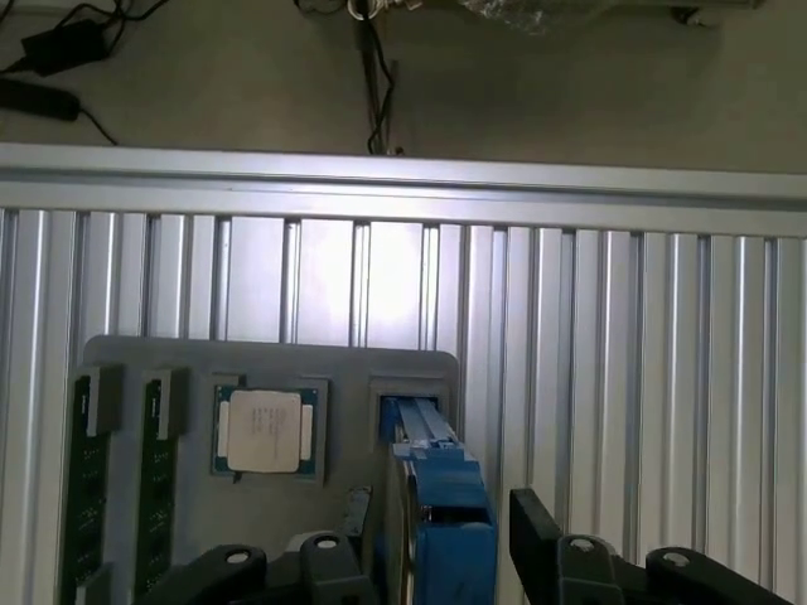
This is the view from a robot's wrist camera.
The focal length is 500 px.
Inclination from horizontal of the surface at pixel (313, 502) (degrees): 2 degrees
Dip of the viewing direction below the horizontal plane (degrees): 87 degrees
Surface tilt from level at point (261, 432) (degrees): 2 degrees
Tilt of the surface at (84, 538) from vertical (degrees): 10 degrees
